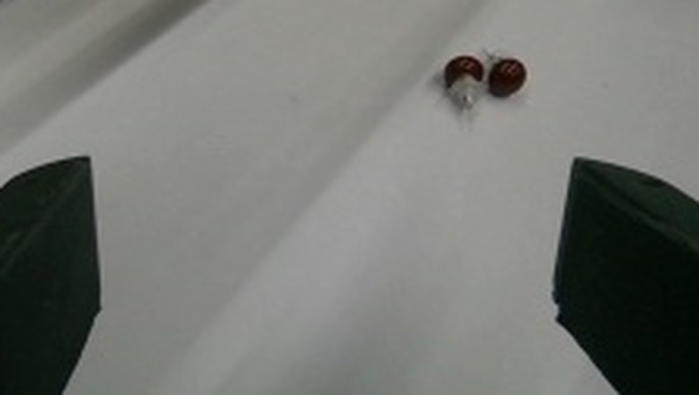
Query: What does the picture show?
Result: Two small, shiny dark red round objects with clear bits attached lie on a white cloth-like surface, with two dark gripper fingers at the sides.
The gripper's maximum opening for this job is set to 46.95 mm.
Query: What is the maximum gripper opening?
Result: The maximum gripper opening is 46.95 mm.
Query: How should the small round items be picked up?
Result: Gently, with a light, precise pinch.
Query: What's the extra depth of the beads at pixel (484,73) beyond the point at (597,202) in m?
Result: About 0.117m
